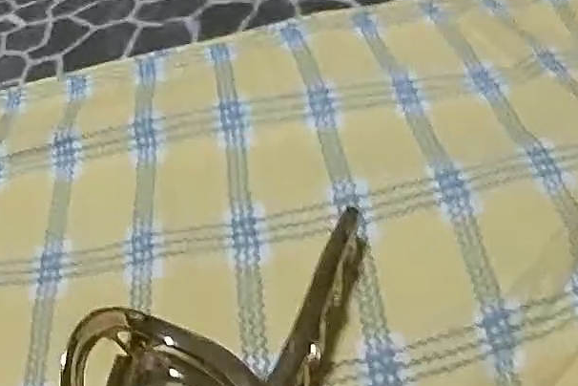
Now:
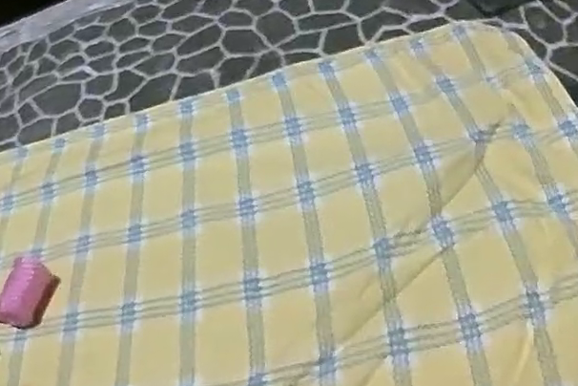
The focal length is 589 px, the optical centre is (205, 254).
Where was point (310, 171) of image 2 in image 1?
[355, 176]
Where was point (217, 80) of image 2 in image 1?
[196, 32]
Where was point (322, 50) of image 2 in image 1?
out of view
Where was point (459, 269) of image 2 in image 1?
out of view
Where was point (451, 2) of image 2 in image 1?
out of view
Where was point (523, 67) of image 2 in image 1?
out of view
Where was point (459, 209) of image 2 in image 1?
out of view
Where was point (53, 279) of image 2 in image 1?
out of view
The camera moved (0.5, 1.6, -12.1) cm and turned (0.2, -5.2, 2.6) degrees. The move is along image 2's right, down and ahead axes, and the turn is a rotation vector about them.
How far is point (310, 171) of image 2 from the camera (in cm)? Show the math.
Match in image 1: (355, 176)
Lens distortion: small
Corrected for the turn = (355, 176) rotated by (-0.2, 5.2, -2.6) degrees = (410, 168)
Parallax in x = 410 − 310 = 100 px
Pixels from centre = 410 − 205 = 205 px
Depth = (focal length × move right − pixels from centre × move ahead) ÷ parallax = (589 × 0.5 − 205 × (-12.1)) ÷ 100 = (294.5 − (-2480.5)) ÷ 100 = 2775 ÷ 100 = 27.8 cm
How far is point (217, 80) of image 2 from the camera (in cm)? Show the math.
Match in image 1: (196, 32)
Lens distortion: too large to triangulate
Estimated depth ≈ 35.0 cm
